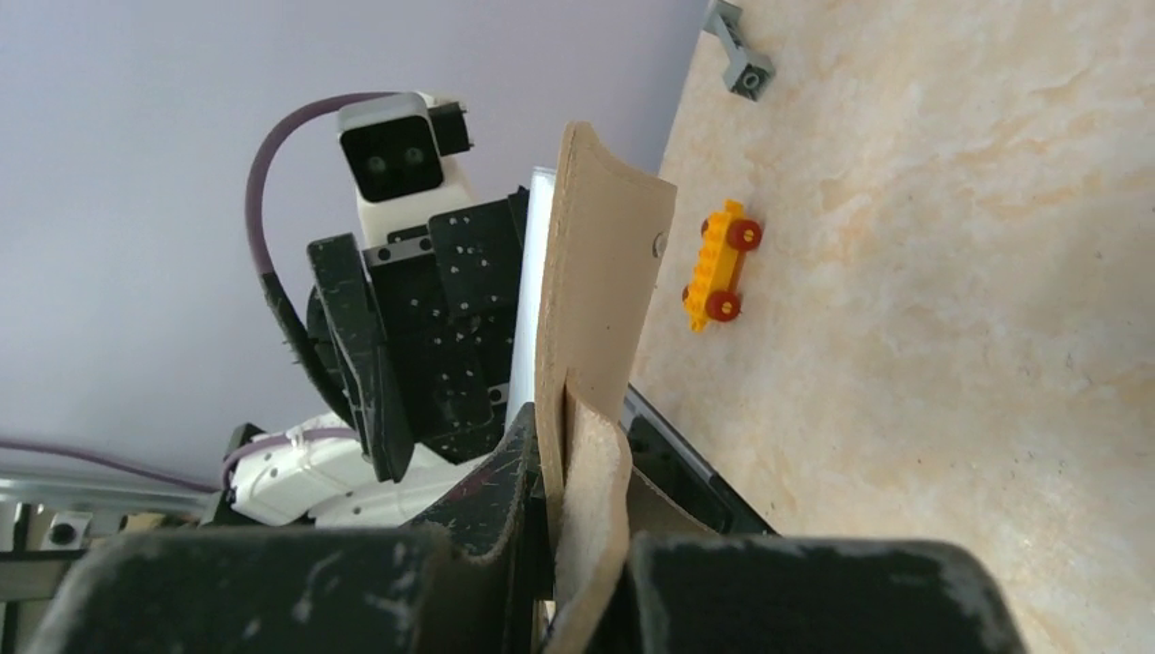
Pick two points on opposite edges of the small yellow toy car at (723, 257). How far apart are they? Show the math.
Real size ≈ 11.8 cm
Opposite edges: (702, 331), (740, 203)
Apparent size = √((740 - 702)² + (331 - 203)²) = 134 px
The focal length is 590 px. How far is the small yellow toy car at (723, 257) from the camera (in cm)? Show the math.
Depth = focal length · real size / apparent size = 590 · 11.8 / 134 = 52.0 cm
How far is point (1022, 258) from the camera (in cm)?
29.6
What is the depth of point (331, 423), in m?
0.449
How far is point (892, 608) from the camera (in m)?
0.031
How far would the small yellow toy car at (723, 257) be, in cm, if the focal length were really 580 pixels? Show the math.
Depth = focal length · real size / apparent size = 580 · 11.8 / 134 = 51.1 cm
